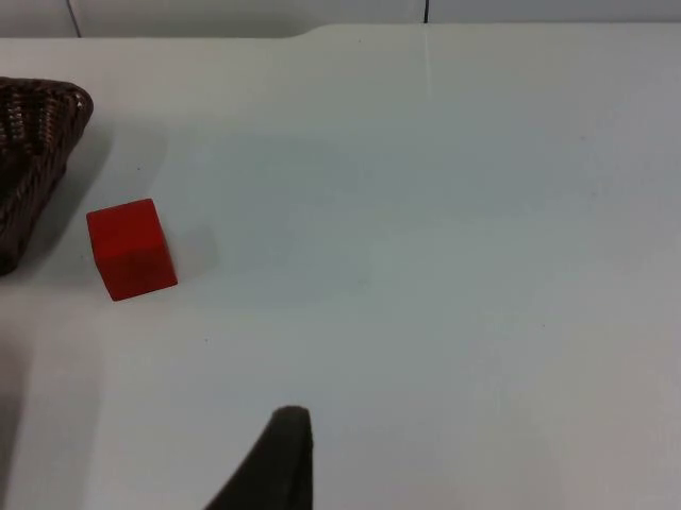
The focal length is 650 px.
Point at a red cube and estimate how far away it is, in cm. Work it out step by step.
Position in the image: (131, 249)
Edge pixels: (117, 205), (142, 293)
Size in pixels = √((142 − 117)² + (293 − 205)²) = 91 px
Physical size ≈ 6.7 cm
Distance from the camera = focal length × physical size / size in pixels = 650 × 6.7 / 91 = 47.9 cm
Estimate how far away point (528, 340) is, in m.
0.46
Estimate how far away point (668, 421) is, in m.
0.42
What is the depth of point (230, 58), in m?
0.69
